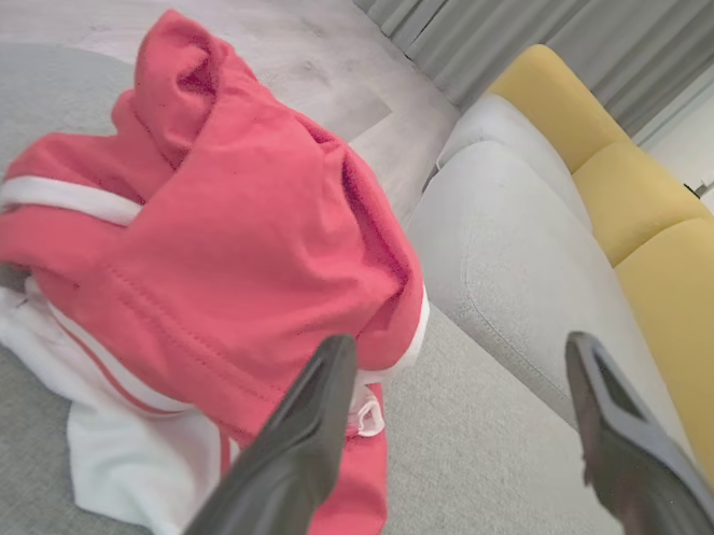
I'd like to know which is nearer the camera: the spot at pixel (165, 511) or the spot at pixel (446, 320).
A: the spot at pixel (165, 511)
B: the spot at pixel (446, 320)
A: the spot at pixel (165, 511)
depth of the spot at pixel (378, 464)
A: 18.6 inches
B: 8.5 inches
B: 8.5 inches
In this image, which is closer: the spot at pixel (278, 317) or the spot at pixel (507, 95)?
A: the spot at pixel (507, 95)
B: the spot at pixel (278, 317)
B: the spot at pixel (278, 317)
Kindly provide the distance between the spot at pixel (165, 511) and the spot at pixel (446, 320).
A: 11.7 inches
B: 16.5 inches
A: 11.7 inches
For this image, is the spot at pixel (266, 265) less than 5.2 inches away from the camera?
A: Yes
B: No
B: No
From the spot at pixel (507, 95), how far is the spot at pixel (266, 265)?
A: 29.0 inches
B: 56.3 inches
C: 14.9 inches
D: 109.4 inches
D: 109.4 inches
